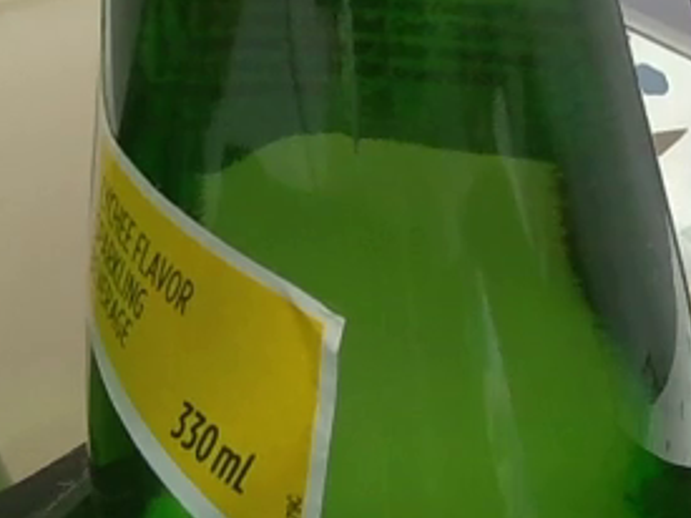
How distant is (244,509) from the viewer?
83 millimetres

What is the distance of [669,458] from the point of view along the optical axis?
0.298 feet

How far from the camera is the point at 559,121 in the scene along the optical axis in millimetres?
79

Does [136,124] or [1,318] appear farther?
[1,318]

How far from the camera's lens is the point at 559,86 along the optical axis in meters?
0.079

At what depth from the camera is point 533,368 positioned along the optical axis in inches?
3.17

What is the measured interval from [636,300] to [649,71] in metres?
0.257

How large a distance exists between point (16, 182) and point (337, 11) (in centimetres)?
19.8

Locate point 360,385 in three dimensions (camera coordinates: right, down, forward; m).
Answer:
(0.001, 0.010, 0.078)

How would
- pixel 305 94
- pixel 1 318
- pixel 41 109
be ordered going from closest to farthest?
1. pixel 305 94
2. pixel 1 318
3. pixel 41 109

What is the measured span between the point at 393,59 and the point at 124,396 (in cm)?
3.9

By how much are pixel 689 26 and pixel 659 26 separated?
0.011m

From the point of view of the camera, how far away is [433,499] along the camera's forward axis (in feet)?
0.262

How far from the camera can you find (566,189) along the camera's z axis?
0.080 metres

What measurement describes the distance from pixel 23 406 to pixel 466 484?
154 mm

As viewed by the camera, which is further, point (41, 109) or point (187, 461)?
point (41, 109)

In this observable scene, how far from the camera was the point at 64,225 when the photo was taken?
246 millimetres

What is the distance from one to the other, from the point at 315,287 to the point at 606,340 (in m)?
0.026

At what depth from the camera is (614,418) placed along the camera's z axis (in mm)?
85

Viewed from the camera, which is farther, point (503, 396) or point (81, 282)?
point (81, 282)

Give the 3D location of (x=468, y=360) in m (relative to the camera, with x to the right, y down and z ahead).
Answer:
(0.010, 0.008, 0.079)

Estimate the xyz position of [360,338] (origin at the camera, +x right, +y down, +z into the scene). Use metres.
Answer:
(0.001, 0.006, 0.078)

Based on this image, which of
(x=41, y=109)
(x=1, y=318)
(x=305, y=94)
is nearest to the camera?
(x=305, y=94)
